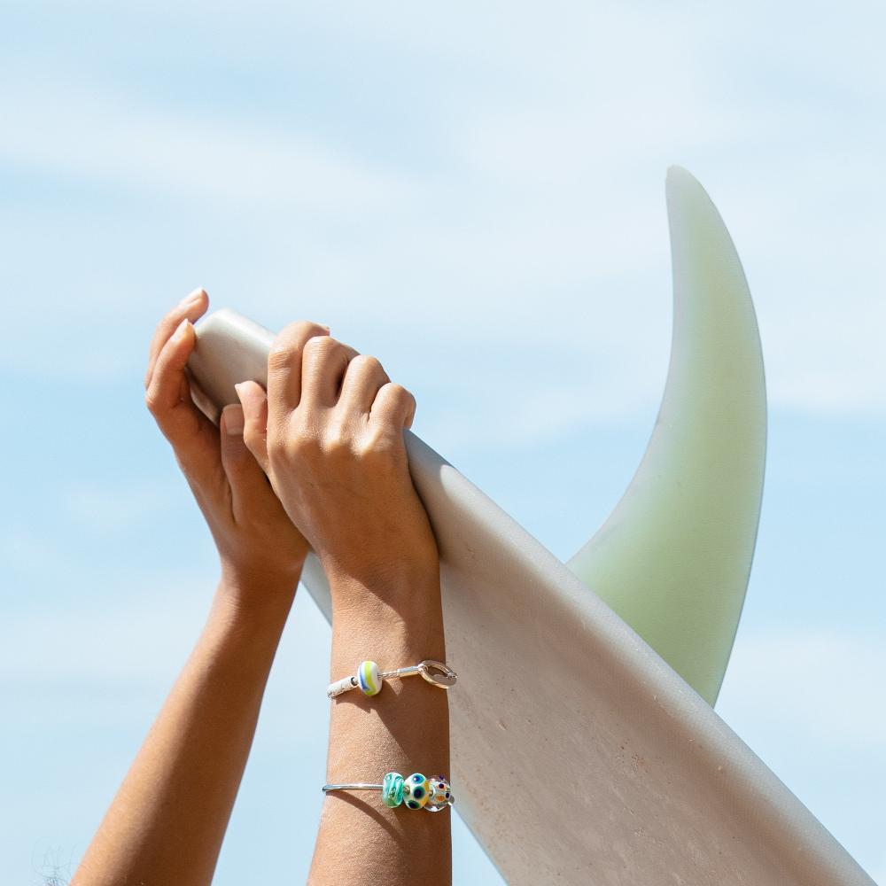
A ruler laid along the bracelet near 408,790 would read about 0.06 m.
Width-wise, the silver bracelet near 378,677 comes in at 0.06 m.
